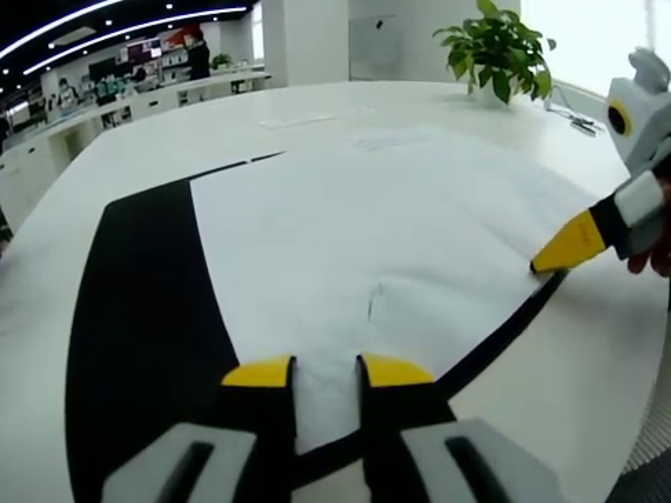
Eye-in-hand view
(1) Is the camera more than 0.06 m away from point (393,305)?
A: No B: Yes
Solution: B
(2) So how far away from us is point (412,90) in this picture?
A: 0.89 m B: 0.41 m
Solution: A
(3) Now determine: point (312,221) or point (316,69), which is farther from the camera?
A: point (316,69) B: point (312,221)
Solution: A
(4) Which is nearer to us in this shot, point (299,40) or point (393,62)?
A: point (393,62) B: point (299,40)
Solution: B
